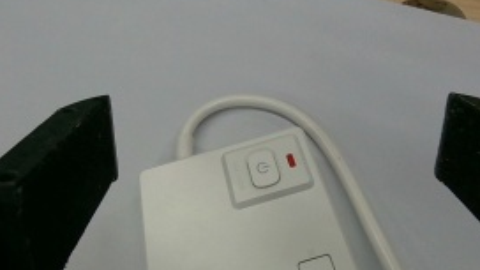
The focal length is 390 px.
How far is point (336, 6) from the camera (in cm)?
27.5
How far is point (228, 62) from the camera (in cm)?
25.7
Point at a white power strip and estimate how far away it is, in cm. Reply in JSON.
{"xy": [244, 240], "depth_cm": 16.5}
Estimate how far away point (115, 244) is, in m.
0.195
